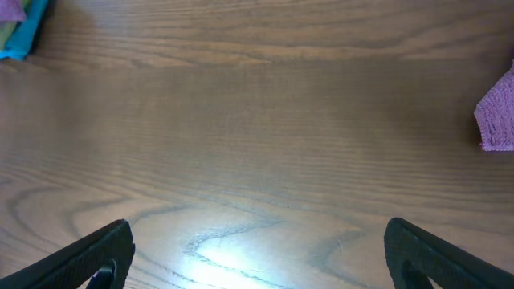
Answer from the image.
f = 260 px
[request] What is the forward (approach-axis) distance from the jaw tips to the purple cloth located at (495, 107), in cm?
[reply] Approx. 15.4cm
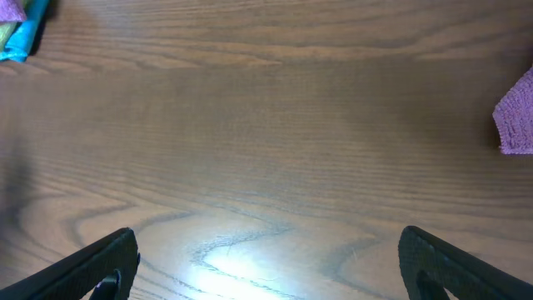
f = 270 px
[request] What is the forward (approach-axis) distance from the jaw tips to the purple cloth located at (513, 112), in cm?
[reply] Approx. 15.0cm
